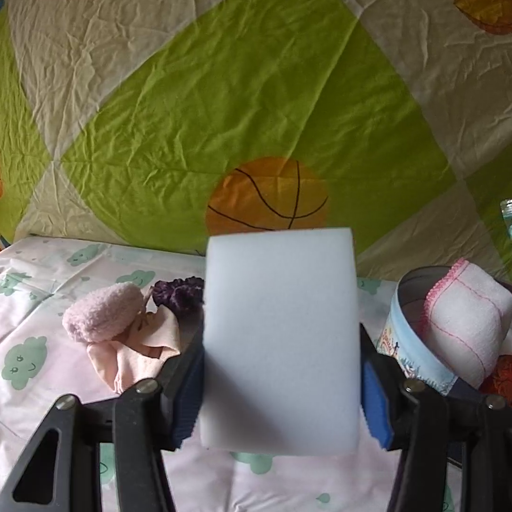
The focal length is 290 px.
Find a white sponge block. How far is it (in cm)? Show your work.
Location: (282, 331)
Edges: (203, 337), (359, 343)
Size in pixels = √((359 − 203)² + (343 − 337)²) = 156 px
Real size ≈ 5.6 cm
Depth = focal length × real size / size in pixels = 290 × 5.6 / 156 = 10.4 cm
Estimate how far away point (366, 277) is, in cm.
41.4
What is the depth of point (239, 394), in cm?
9.3
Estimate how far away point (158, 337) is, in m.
0.21
